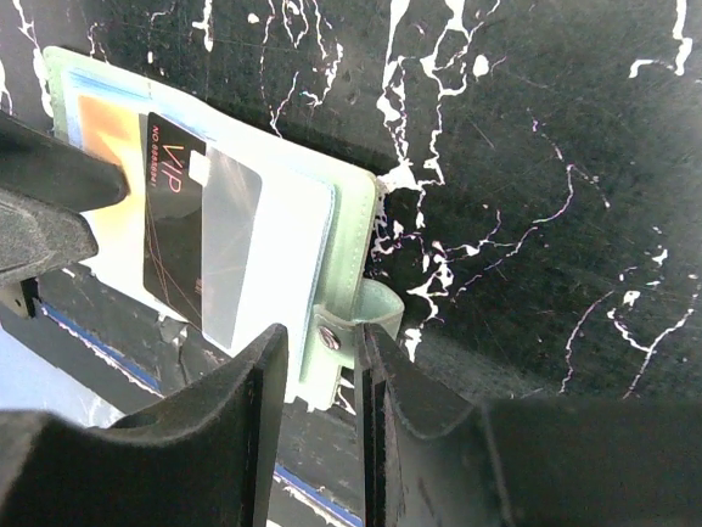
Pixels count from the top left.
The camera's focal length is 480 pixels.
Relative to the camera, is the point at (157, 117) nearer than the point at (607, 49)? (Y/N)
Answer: N
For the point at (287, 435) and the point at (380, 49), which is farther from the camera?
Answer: The point at (287, 435) is the farther one.
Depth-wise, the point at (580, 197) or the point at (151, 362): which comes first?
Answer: The point at (580, 197) is nearer the lens.
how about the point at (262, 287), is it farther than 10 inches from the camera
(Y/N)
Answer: N
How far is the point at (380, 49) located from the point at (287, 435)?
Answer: It comes to 7 inches.
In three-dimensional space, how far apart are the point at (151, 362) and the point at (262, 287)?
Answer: Somewhere around 6 inches.
